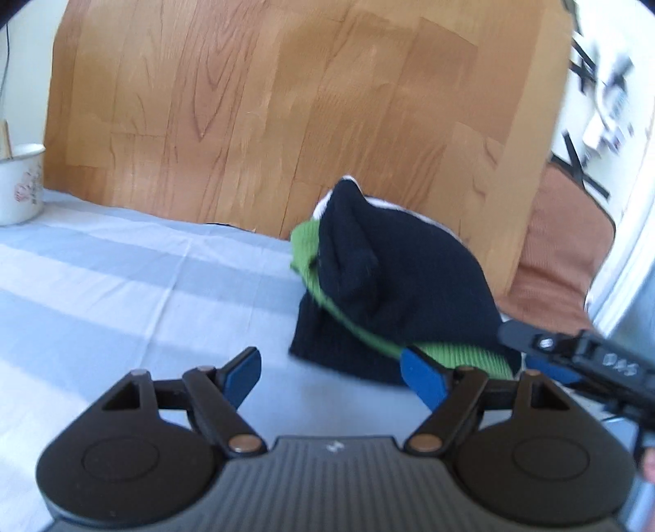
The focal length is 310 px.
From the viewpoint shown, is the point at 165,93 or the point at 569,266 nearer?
the point at 165,93

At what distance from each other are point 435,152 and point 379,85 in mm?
112

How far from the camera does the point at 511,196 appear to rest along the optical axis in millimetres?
380

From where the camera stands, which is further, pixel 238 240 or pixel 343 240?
pixel 238 240

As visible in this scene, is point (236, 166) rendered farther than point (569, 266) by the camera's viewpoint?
No

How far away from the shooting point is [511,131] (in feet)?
1.100

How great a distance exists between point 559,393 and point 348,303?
0.405 ft

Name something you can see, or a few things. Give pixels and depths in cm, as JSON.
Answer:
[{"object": "folded knit garment", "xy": [394, 287], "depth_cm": 20.8}, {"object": "pale blue striped cloth", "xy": [122, 287], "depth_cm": 20.1}]

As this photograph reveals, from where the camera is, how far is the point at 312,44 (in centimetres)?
26.6

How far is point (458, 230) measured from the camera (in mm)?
403

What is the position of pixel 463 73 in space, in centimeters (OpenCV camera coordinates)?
(16.3, -26.4, 29.5)

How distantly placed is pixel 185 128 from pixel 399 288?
0.306 metres

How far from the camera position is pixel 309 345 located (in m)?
0.188

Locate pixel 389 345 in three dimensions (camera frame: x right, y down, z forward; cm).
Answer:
(3.7, 4.4, 20.2)

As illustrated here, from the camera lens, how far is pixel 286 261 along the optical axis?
1.059 feet

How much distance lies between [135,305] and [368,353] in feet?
0.567

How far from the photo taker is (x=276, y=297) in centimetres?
25.7

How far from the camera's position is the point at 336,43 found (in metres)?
0.268
